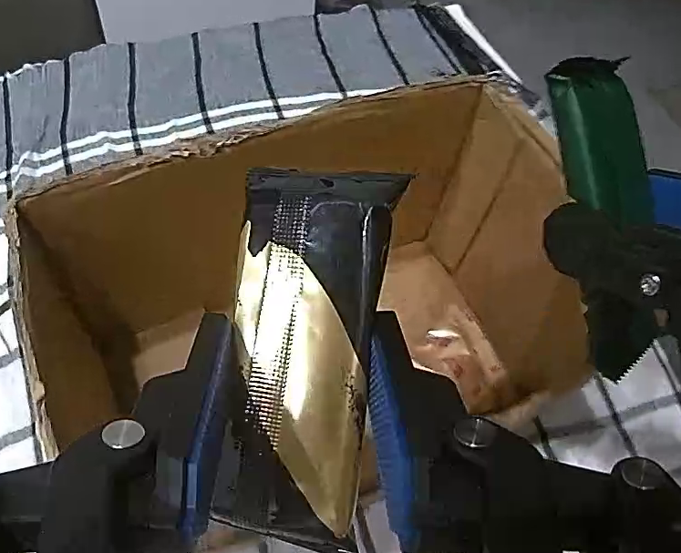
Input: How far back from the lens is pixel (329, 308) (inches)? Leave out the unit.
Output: 4.7
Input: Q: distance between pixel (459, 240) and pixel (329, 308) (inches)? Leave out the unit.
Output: 9.3
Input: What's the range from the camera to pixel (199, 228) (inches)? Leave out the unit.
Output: 10.2
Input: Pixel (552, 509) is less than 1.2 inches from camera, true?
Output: no
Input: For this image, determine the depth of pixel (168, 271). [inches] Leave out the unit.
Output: 11.0
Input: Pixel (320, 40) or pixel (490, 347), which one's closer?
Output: pixel (490, 347)
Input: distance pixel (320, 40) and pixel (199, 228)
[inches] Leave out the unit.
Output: 12.6
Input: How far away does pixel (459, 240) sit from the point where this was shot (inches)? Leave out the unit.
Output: 13.5
